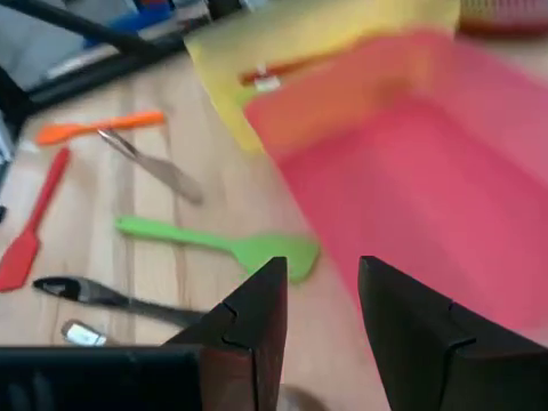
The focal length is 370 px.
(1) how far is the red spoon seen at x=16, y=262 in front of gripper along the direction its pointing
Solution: That'd be 22.7cm.
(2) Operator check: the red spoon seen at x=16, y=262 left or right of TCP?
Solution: Easy: left.
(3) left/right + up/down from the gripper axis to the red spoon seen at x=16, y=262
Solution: The gripper should go 28.1cm left and 12.5cm down.
